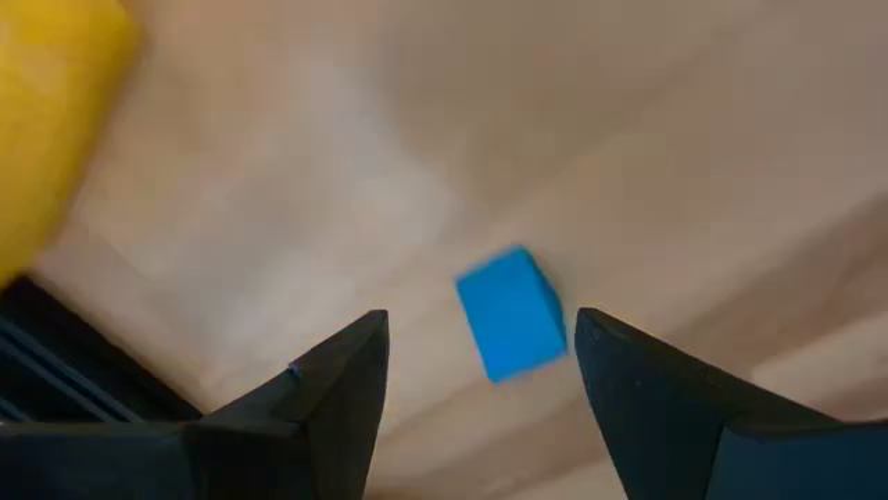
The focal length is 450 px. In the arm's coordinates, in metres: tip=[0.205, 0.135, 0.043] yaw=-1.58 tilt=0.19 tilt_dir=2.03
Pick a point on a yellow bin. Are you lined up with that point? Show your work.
Yellow bin: at (65, 36)
Going straight down, the gripper lands at: (503, 239)
Error right in the picture: about -0.123 m
Error up in the picture: about 0.067 m
Picture right, in the arm's axes = (cos(yaw), sin(yaw)) = (cos(-1.58), sin(-1.58)) = (-0.009, -1.000)
Picture up, in the arm's axes = (-sin(yaw), cos(yaw)) = (1.000, -0.009)
Move = error right * picture right + error up * picture up = -0.123 * (-0.009, -1.000) + 0.067 * (1.000, -0.009) = (0.068, 0.122) m
Target = tip + move = (0.205, 0.135) + (0.068, 0.122) = (0.273, 0.257) m
Length of the move = sqrt(0.068^2 + 0.122^2) = 0.140 m
Lined up (within 0.02 m)? 0.140 >= 0.02, so no
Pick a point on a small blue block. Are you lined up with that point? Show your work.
Small blue block: at (507, 293)
Going straight down, the gripper lands at: (503, 239)
Error right in the picture: about 0.002 m
Error up in the picture: about -0.016 m
Picture right, in the arm's axes = (cos(yaw), sin(yaw)) = (cos(-1.58), sin(-1.58)) = (-0.009, -1.000)
Picture up, in the arm's axes = (-sin(yaw), cos(yaw)) = (1.000, -0.009)
Move = error right * picture right + error up * picture up = 0.002 * (-0.009, -1.000) + (-0.016) * (1.000, -0.009) = (-0.016, -0.002) m
Target = tip + move = (0.205, 0.135) + (-0.016, -0.002) = (0.189, 0.133) m
Length of the move = sqrt((-0.016)^2 + (-0.002)^2) = 0.016 m
Lined up (within 0.02 m)? 0.016 < 0.02, so yes
